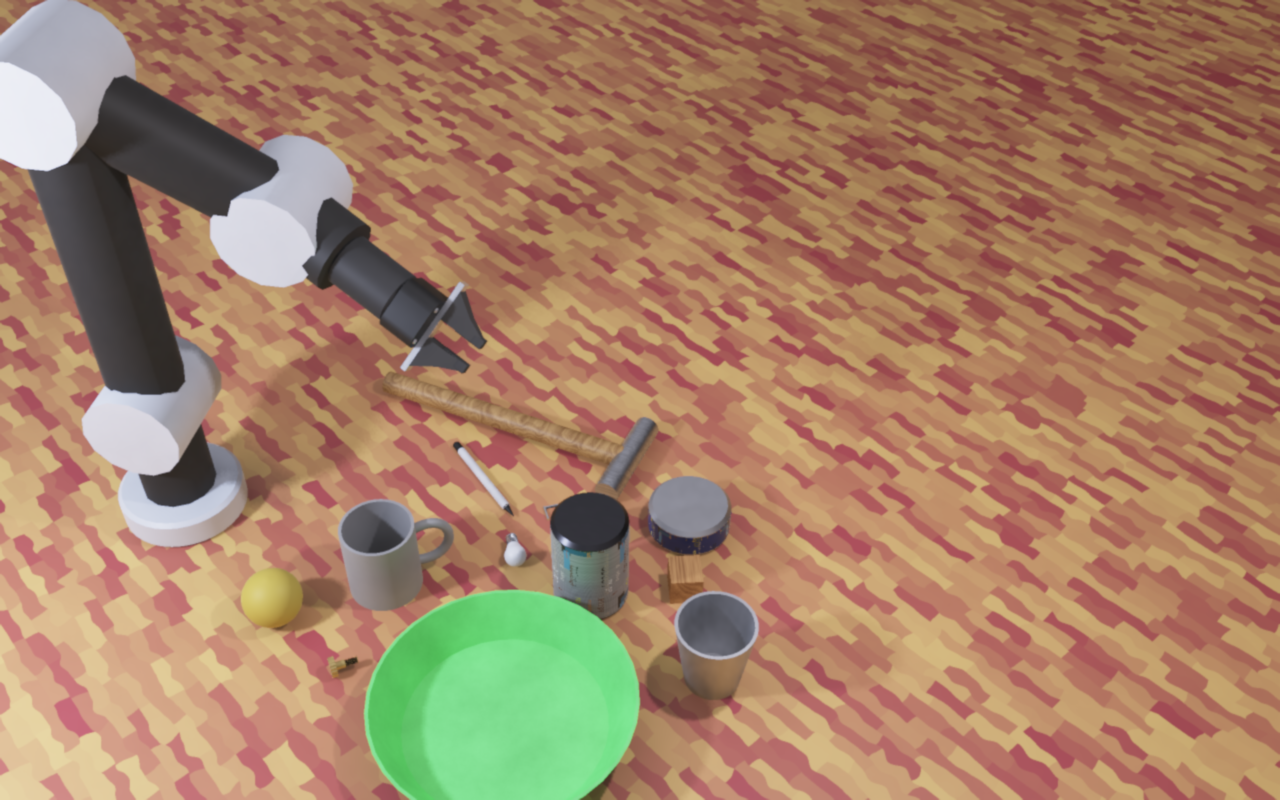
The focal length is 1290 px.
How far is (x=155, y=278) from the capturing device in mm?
1152

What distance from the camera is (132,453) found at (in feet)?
4.025

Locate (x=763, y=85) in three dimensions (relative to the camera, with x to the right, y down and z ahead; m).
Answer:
(0.193, -0.490, 2.005)

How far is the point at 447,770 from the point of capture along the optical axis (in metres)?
1.121

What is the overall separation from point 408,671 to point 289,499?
0.913ft

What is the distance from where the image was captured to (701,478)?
1339 mm

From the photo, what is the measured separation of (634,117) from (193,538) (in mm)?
955

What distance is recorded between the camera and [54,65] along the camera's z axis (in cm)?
96.5

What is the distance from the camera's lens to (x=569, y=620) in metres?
1.207

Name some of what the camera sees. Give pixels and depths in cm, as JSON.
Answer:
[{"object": "bulb", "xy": [514, 551], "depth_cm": 128.1}, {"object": "cup", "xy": [715, 635], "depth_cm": 120.3}]

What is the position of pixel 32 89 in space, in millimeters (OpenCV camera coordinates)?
(-452, -231, 957)

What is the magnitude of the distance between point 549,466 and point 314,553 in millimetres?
263

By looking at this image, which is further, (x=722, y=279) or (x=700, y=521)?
(x=722, y=279)

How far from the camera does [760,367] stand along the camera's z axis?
1520 mm

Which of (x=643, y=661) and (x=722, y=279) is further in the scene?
(x=722, y=279)

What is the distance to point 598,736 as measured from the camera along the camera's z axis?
1.148 metres

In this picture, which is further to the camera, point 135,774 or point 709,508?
point 709,508

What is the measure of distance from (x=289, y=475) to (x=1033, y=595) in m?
0.783
